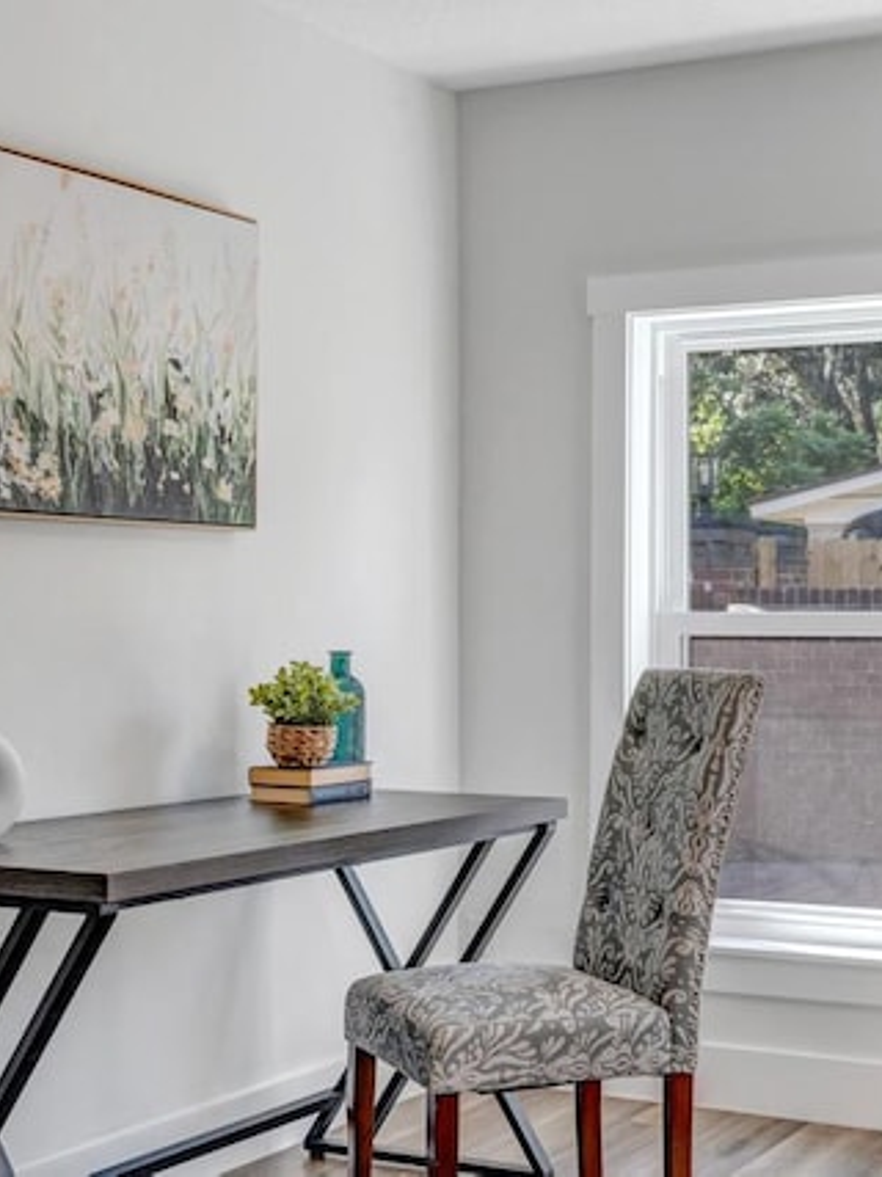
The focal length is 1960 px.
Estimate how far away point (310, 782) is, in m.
3.865
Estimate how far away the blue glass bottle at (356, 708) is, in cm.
406.6
